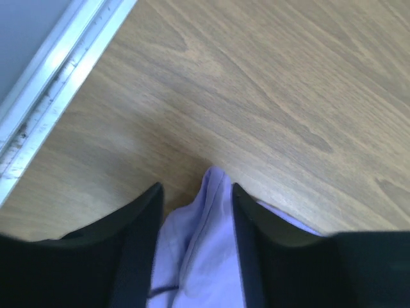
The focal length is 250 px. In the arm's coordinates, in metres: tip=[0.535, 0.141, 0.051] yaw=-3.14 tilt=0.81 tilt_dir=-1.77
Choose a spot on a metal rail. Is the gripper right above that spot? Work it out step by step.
Metal rail: at (50, 96)
Going straight down, the gripper lands at: (188, 179)
Error right in the picture ~ -0.092 m
Error up in the picture ~ 0.057 m
Picture right, in the arm's axes = (cos(yaw), sin(yaw)) = (cos(-3.14), sin(-3.14)) = (-1.000, -0.002)
Picture up, in the arm's axes = (-sin(yaw), cos(yaw)) = (0.002, -1.000)
Move = error right * picture right + error up * picture up = -0.092 * (-1.000, -0.002) + 0.057 * (0.002, -1.000) = (0.092, -0.057) m
New position = tip + move = (0.535, 0.141) + (0.092, -0.057) = (0.627, 0.084) m
Distance to move = sqrt(0.092**2 + (-0.057)**2) = 0.108 m
Lined up (within 0.02 m)? 0.108 >= 0.02, so no
